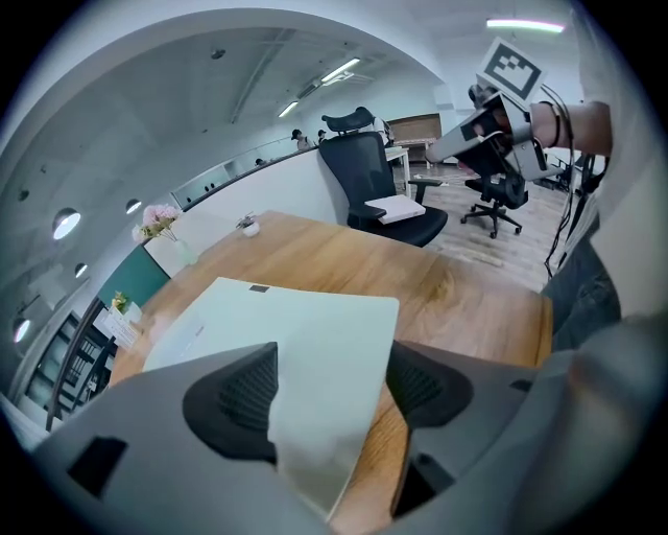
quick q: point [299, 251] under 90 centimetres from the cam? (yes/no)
yes
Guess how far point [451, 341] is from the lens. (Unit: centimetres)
roughly 13.8 centimetres
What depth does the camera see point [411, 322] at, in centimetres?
roughly 17.0 centimetres
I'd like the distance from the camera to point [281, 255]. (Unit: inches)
roughly 14.6 inches
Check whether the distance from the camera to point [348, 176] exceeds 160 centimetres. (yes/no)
no
